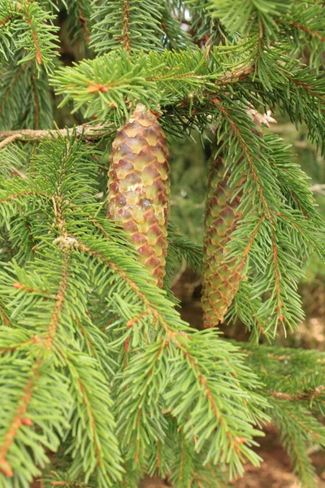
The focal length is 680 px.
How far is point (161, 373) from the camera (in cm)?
37.7
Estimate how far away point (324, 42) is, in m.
0.354
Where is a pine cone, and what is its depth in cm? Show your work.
Location: (142, 188)
Edge pixels: (137, 105), (158, 285)
Apparent size = √((158 - 137)² + (285 - 105)²) = 181 px
Actual size ≈ 11.3 cm
Depth = focal length × actual size / apparent size = 680 × 11.3 / 181 = 42.5 cm
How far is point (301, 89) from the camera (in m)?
0.421
